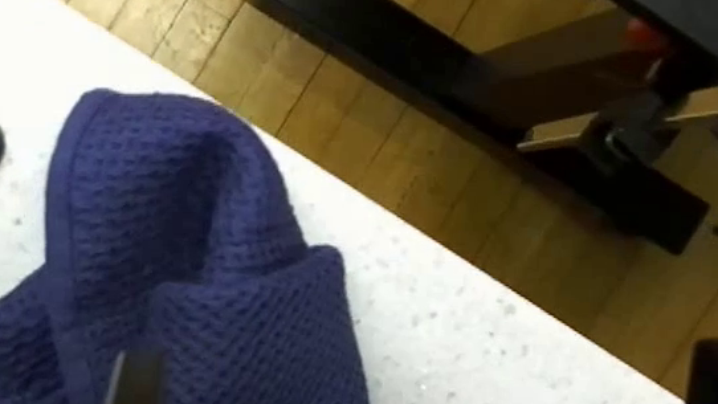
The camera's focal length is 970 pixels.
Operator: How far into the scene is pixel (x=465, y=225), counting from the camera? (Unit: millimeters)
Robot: 1242
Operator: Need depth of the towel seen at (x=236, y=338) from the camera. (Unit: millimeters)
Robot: 244
